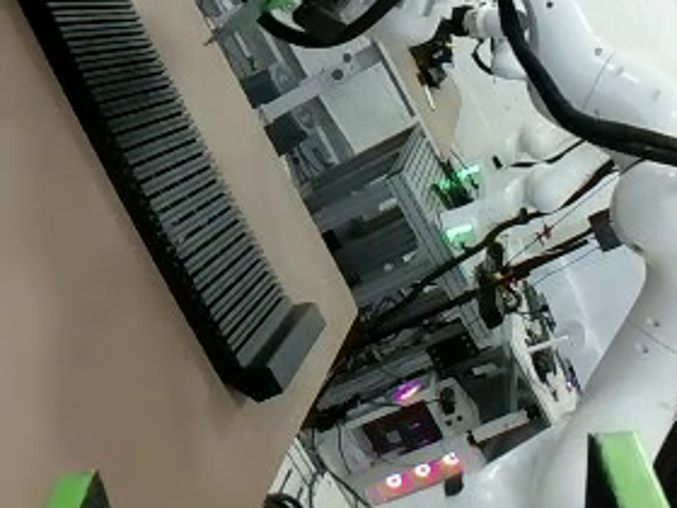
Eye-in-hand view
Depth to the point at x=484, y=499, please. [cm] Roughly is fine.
Close to 99 centimetres.
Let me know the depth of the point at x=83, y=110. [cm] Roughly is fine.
74 centimetres from the camera.
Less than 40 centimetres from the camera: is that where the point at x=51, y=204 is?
Nope
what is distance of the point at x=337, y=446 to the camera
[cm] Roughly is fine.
The depth is 296 centimetres.
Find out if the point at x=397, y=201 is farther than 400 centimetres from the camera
Nope
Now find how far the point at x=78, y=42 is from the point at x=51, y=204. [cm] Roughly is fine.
roughly 18 centimetres
